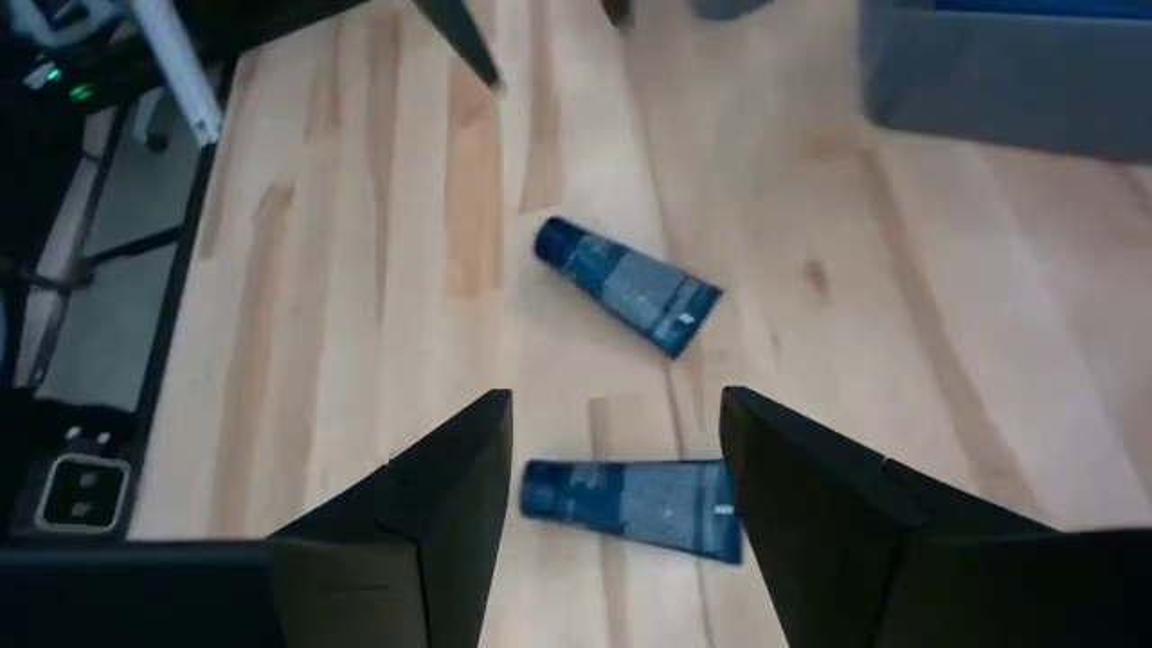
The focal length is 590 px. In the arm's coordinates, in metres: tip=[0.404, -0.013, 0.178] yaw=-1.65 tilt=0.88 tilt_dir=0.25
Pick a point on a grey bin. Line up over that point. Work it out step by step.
Grey bin: at (1034, 81)
Where the gripper would land: (745, 531)
Gap right in the picture ≈ 0.148 m
Gap up in the picture ≈ 0.172 m
Picture right, in the arm's axes = (cos(yaw), sin(yaw)) = (cos(-1.65), sin(-1.65)) = (-0.079, -0.997)
Picture up, in the arm's axes = (-sin(yaw), cos(yaw)) = (0.997, -0.079)
Move = gap right × picture right + gap up × picture up = 0.148 × (-0.079, -0.997) + 0.172 × (0.997, -0.079) = (0.160, -0.161) m
Target = tip + move = (0.404, -0.013) + (0.160, -0.161) = (0.564, -0.174) m
Distance to move = √(0.160² + (-0.161)²) = 0.227 m
Lined up already (within 0.02 m)? 0.227 ≥ 0.02, so no
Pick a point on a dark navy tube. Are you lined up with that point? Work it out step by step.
Dark navy tube: at (654, 503)
Where the gripper would land: (745, 531)
Gap right in the picture ≈ -0.037 m
Gap up in the picture ≈ 0.012 m
Picture right, in the arm's axes = (cos(yaw), sin(yaw)) = (cos(-1.65), sin(-1.65)) = (-0.079, -0.997)
Picture up, in the arm's axes = (-sin(yaw), cos(yaw)) = (0.997, -0.079)
Move = gap right × picture right + gap up × picture up = -0.037 × (-0.079, -0.997) + 0.012 × (0.997, -0.079) = (0.015, 0.036) m
Target = tip + move = (0.404, -0.013) + (0.015, 0.036) = (0.419, 0.023) m
Distance to move = √(0.015² + 0.036²) = 0.039 m
Lined up (within 0.02 m)? 0.039 ≥ 0.02, so no
